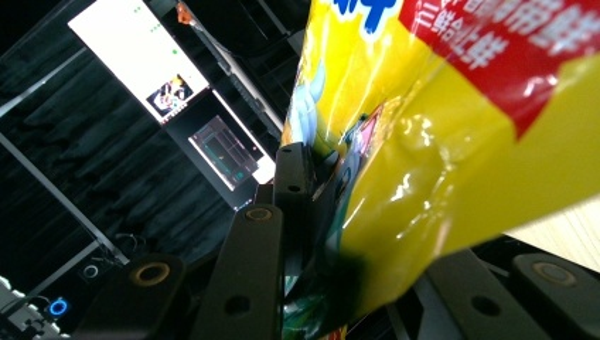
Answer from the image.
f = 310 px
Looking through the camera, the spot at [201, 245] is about 8ft away.
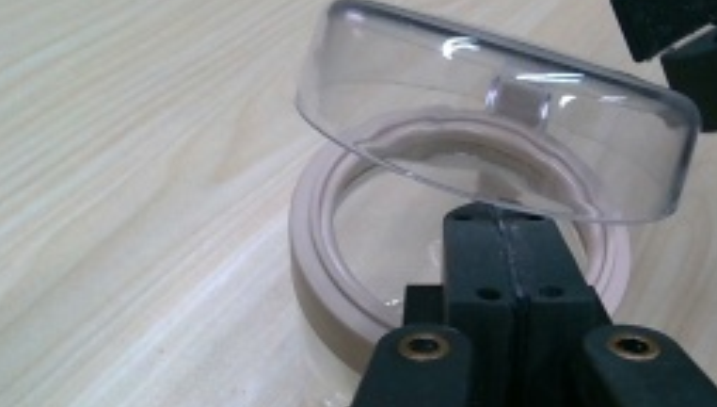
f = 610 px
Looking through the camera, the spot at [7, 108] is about 1ft away.
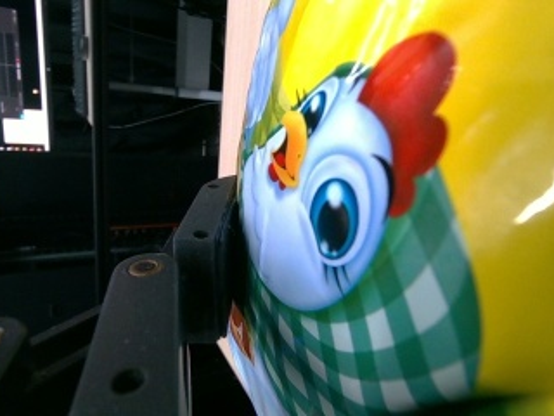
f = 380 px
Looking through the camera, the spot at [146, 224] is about 7ft away.
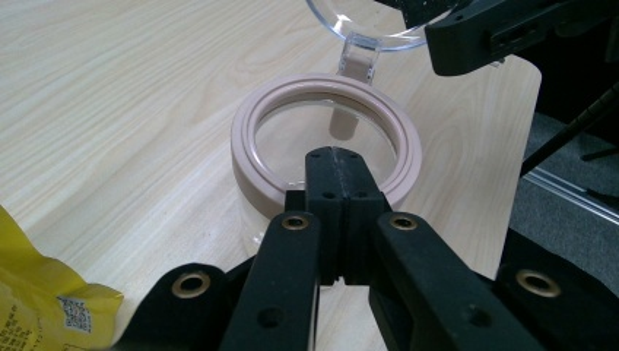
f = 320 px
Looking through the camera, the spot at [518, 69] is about 1ft away.
